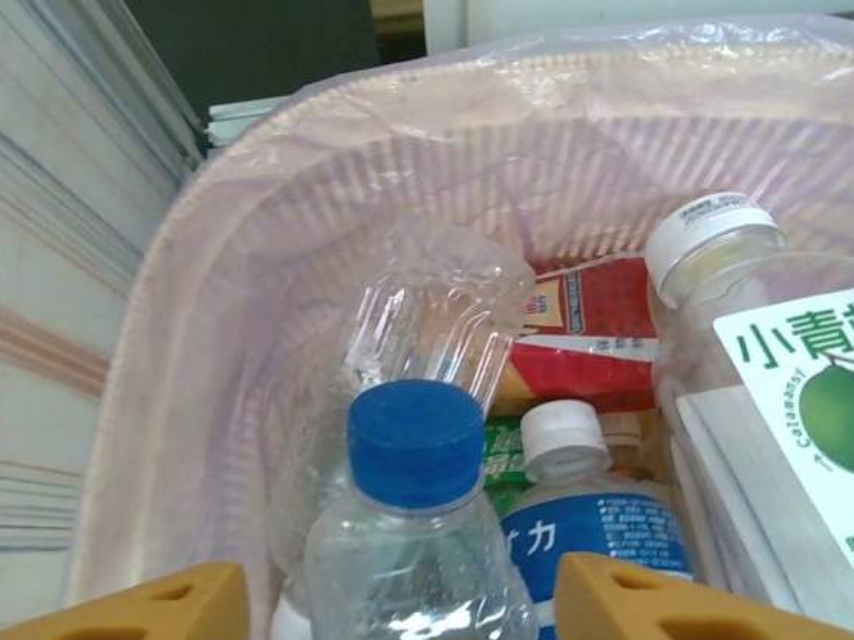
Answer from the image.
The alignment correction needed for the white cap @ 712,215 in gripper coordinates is 4.0 in to the right and 1.2 in up.
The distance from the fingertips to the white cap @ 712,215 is 6.4 in.
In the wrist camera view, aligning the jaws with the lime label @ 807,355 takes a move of 4.3 in to the right and 0.2 in up.
